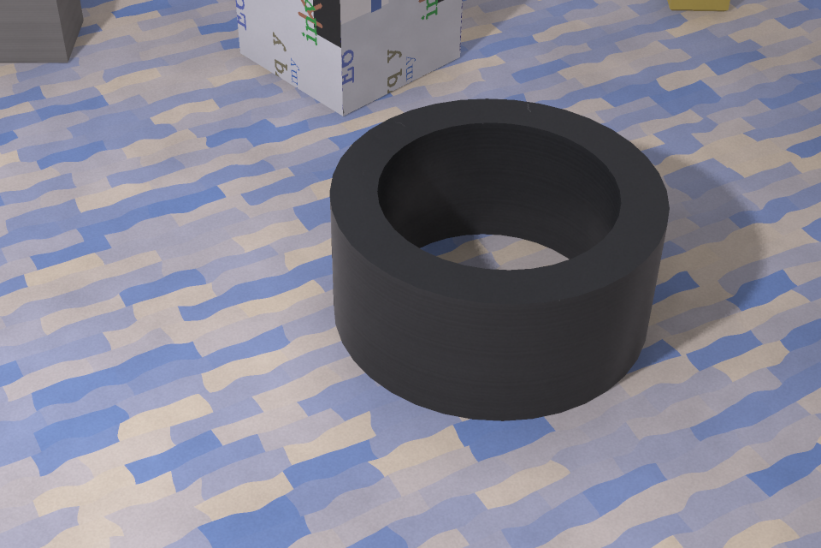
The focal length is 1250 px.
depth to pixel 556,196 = 0.429 m.
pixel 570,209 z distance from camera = 0.427 m.
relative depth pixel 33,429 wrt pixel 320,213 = -0.082 m.
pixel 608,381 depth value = 0.388 m.
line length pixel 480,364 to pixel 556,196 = 0.088 m.
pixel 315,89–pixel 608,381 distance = 0.193 m.
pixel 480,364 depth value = 0.366 m.
